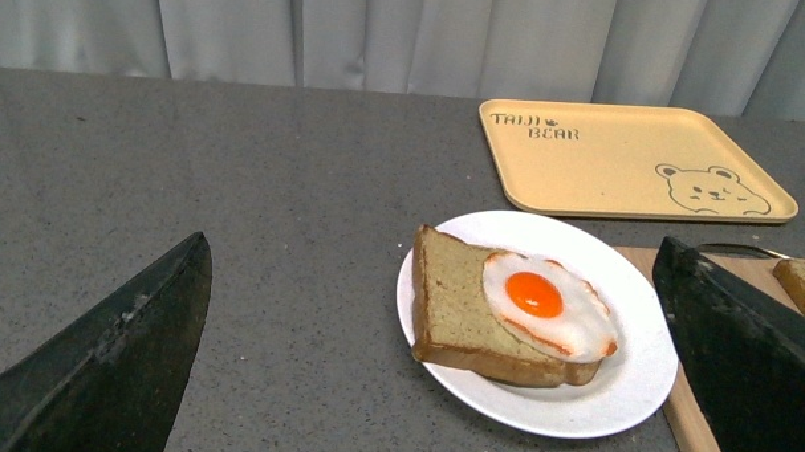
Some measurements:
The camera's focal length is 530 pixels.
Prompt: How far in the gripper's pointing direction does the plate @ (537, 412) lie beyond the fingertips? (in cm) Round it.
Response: 13 centimetres in the pointing direction.

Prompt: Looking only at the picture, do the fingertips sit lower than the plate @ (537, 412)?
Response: No.

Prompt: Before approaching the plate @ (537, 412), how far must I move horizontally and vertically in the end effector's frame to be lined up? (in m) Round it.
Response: Move the gripper 0.09 metres right and 0.24 metres down.

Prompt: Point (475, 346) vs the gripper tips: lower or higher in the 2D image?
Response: In the 2D image, point (475, 346) appears lower than the gripper tips.

